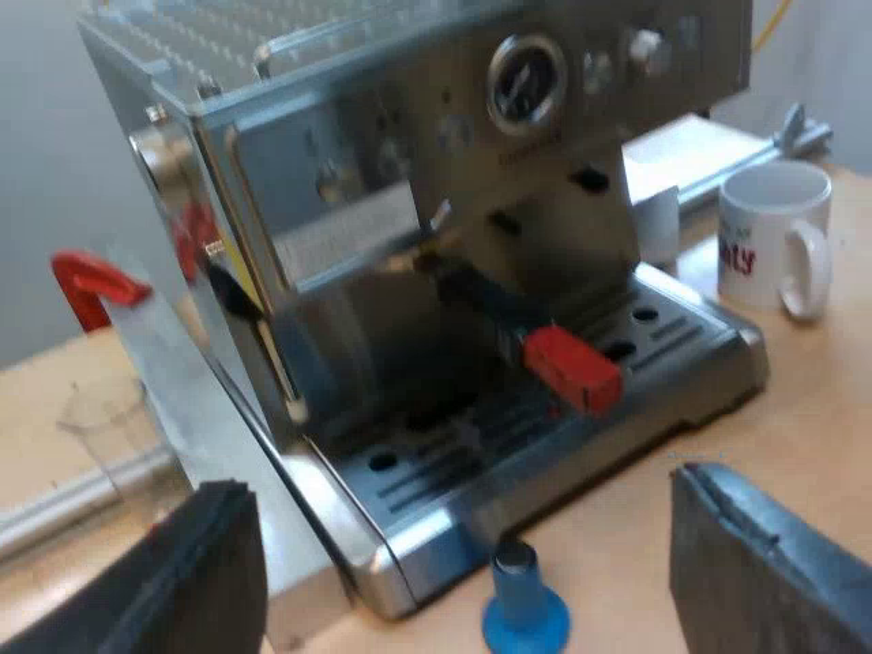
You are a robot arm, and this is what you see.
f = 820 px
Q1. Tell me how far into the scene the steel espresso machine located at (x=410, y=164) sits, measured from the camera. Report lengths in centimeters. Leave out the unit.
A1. 38.2

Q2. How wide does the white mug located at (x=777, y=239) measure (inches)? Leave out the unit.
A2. 3.5

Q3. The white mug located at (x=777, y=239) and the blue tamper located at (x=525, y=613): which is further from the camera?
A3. white mug

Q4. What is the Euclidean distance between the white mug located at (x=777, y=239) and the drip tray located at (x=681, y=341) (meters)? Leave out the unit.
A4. 0.129

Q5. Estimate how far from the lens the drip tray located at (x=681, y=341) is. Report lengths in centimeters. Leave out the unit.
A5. 57.2

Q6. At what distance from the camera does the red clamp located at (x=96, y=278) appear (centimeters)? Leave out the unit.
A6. 76.8

